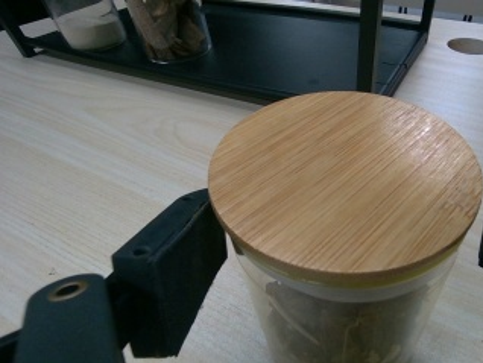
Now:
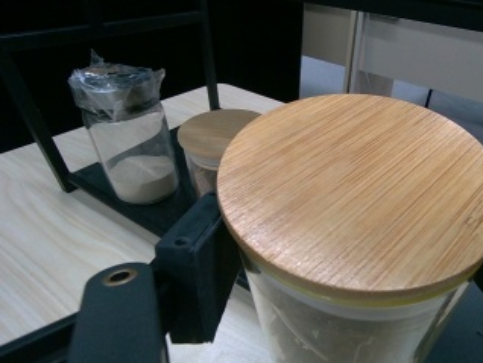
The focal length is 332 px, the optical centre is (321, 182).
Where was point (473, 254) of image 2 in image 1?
on the gripper
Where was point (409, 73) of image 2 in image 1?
out of view
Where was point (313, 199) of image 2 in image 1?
moved
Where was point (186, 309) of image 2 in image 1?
on the gripper
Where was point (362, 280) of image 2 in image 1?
moved
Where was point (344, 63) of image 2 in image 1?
out of view
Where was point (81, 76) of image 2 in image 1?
out of view
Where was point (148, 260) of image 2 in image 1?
[105, 84]
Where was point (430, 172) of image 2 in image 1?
moved
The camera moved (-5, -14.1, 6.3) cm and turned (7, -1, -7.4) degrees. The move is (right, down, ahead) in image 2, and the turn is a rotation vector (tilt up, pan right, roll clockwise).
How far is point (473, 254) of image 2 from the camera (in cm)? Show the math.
Same point in image 1: it moves with the camera, so can't triangulate
Depth by eye ≈ 6.0 cm
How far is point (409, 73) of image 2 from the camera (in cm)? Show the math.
Same point in image 1: out of view, so can't triangulate
Depth by eye ≈ 155.6 cm
